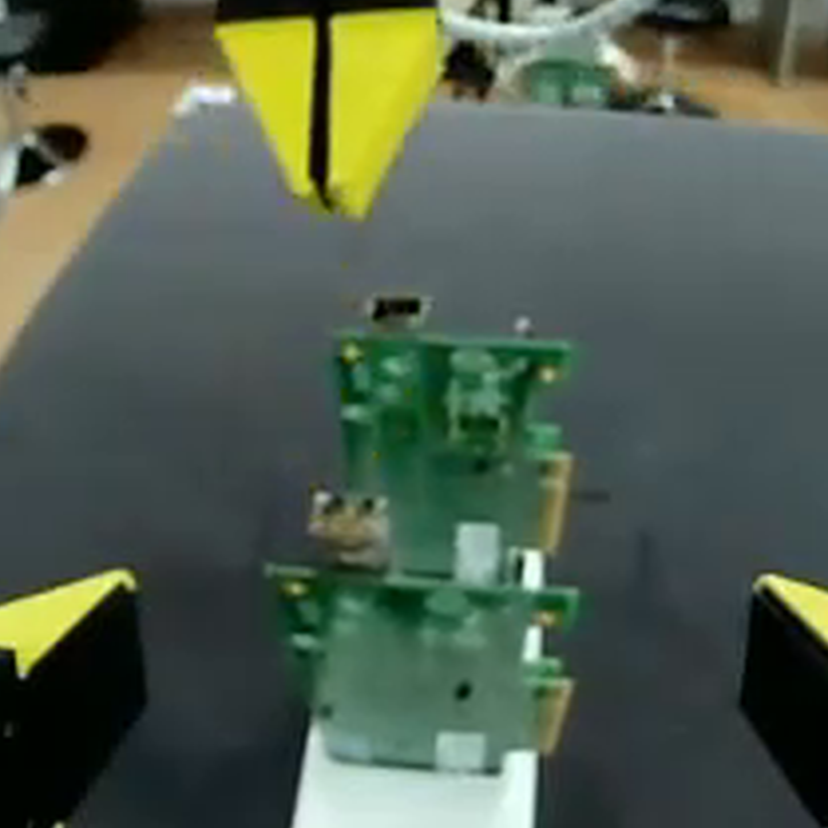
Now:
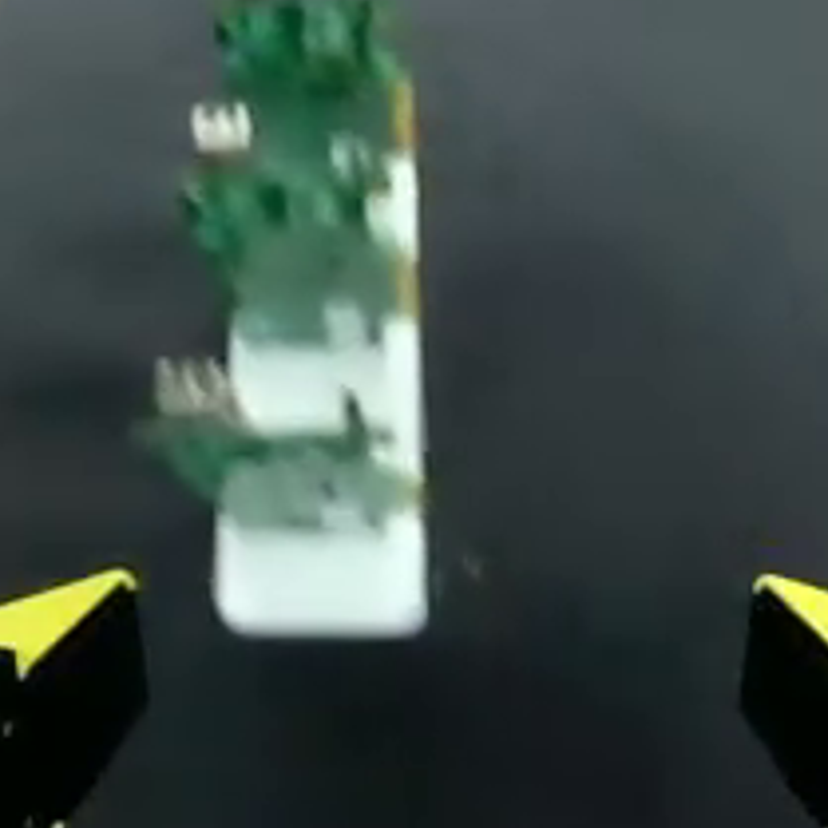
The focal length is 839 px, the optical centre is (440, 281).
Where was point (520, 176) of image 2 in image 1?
[666, 562]
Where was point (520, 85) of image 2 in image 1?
[667, 454]
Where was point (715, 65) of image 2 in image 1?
out of view
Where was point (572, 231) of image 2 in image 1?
[724, 629]
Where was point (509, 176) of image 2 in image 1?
[653, 561]
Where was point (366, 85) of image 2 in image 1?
[518, 455]
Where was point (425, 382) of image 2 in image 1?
[542, 803]
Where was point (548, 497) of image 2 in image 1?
out of view
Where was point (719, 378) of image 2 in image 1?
out of view
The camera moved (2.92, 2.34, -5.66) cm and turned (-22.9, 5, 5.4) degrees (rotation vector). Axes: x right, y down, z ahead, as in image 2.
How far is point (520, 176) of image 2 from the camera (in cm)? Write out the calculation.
Match in image 1: (666, 562)
Lens distortion: too large to triangulate
Depth by eye ≈ 41.1 cm
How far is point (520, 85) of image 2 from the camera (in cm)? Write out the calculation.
Match in image 1: (667, 454)
Lens distortion: too large to triangulate
Depth by eye ≈ 44.1 cm
